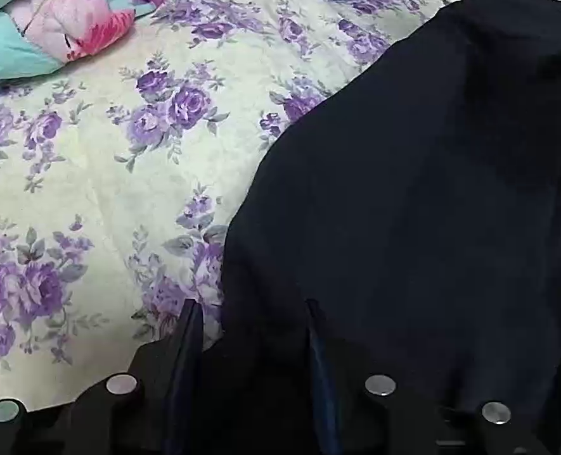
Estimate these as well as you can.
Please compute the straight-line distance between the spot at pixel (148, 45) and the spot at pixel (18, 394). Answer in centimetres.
~17.3 cm
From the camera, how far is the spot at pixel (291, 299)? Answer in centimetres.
12.8 cm, roughly.
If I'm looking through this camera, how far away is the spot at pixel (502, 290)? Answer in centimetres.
Roughly 15.1 cm.
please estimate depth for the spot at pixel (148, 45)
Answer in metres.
0.179 m, roughly.
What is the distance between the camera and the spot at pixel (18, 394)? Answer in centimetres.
10.1 cm from the camera.
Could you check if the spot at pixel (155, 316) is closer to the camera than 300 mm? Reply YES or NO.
YES
